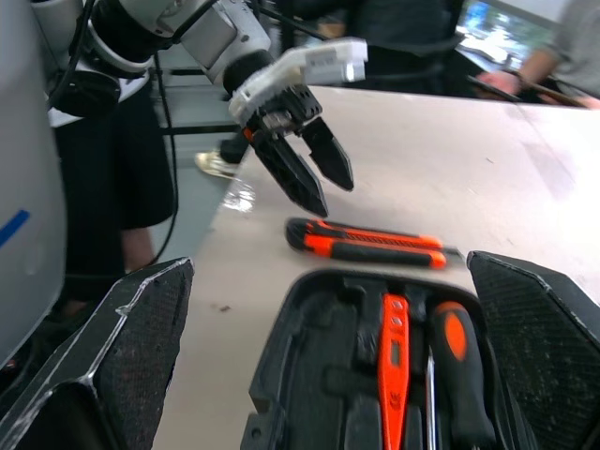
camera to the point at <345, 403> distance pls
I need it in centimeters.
21.7 centimeters.
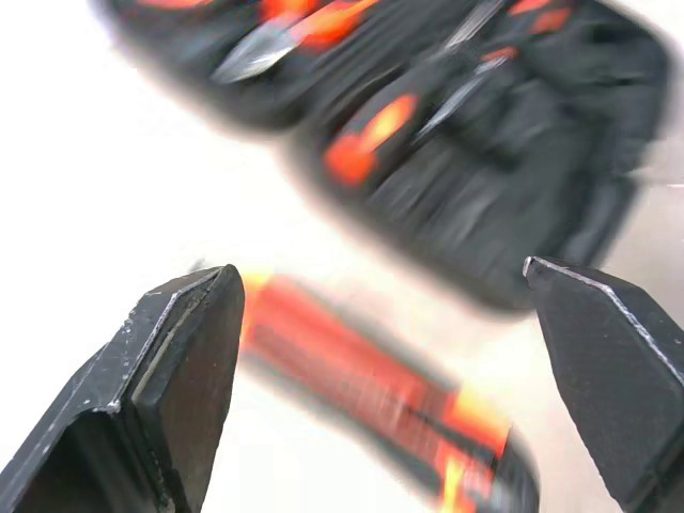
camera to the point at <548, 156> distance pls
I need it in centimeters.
22.7 centimeters.
